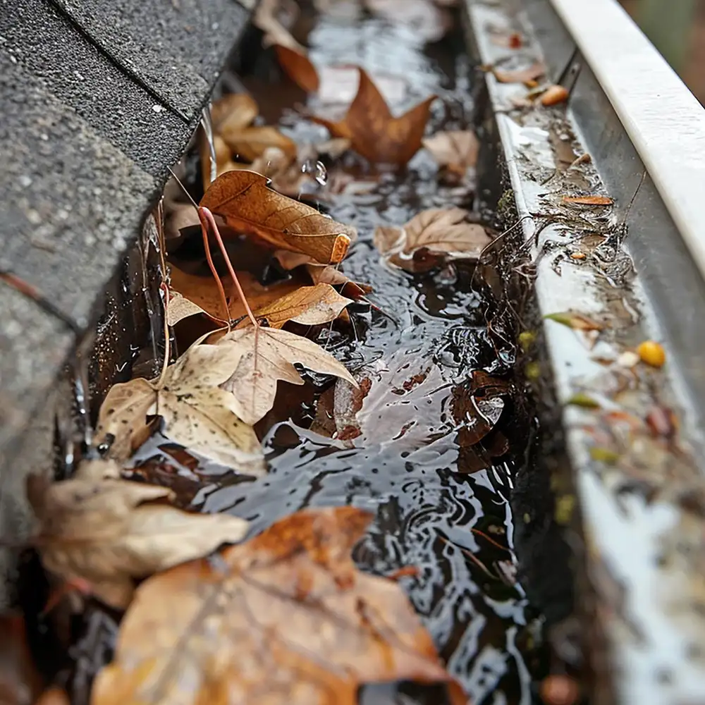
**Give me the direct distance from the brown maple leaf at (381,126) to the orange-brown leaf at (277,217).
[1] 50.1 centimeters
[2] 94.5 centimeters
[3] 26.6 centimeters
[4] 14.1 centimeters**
[4]

